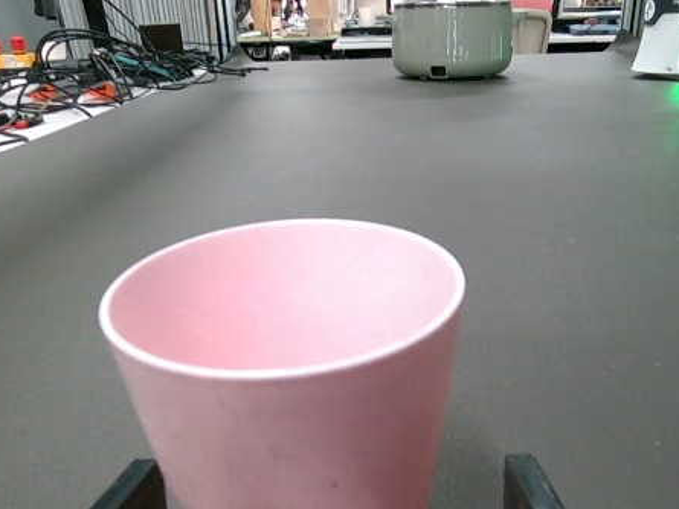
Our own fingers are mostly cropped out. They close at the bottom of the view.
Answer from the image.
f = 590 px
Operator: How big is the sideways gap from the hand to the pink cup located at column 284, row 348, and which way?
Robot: left: 1.4 cm
